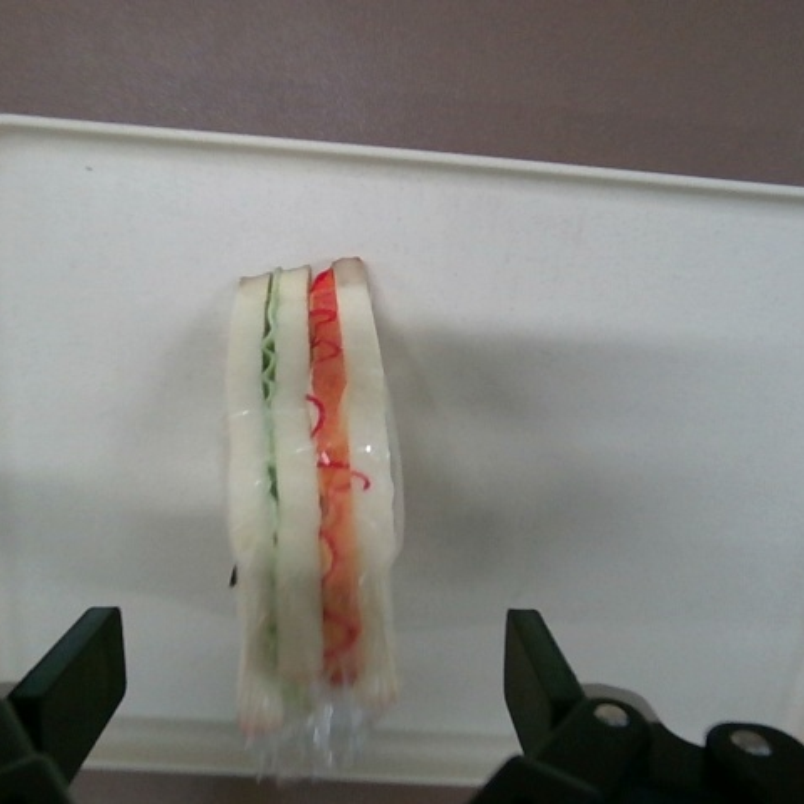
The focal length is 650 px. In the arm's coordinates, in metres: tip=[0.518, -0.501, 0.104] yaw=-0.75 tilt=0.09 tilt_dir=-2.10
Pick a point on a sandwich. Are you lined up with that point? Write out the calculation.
Sandwich: at (315, 505)
Going straight down, the gripper lands at: (321, 596)
Error right in the image ≈ -0.001 m
Error up in the image ≈ 0.021 m
Image right, in the arm's axes = (cos(yaw), sin(yaw)) = (cos(-0.75), sin(-0.75)) = (0.732, -0.682)
Image up, in the arm's axes = (-sin(yaw), cos(yaw)) = (0.682, 0.732)
Move = error right * image right + error up * image up = -0.001 * (0.732, -0.682) + 0.021 * (0.682, 0.732) = (0.014, 0.016) m
New position = tip + move = (0.518, -0.501) + (0.014, 0.016) = (0.532, -0.485) m
Length of the move = sqrt(0.014^2 + 0.016^2) = 0.021 m
Lined up (within 0.02 m)? 0.021 >= 0.02, so no
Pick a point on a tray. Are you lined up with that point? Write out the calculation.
Tray: at (632, 421)
Going straight down, the gripper lands at: (321, 596)
Error right in the image ≈ 0.120 m
Error up in the image ≈ 0.021 m
Image right, in the arm's axes = (cos(yaw), sin(yaw)) = (cos(-0.75), sin(-0.75)) = (0.732, -0.682)
Image up, in the arm's axes = (-sin(yaw), cos(yaw)) = (0.682, 0.732)
Move = error right * image right + error up * image up = 0.120 * (0.732, -0.682) + 0.021 * (0.682, 0.732) = (0.102, -0.066) m
New position = tip + move = (0.518, -0.501) + (0.102, -0.066) = (0.620, -0.567) m
Length of the move = sqrt(0.102^2 + (-0.066)^2) = 0.121 m
Lined up (within 0.02 m)? 0.121 >= 0.02, so no
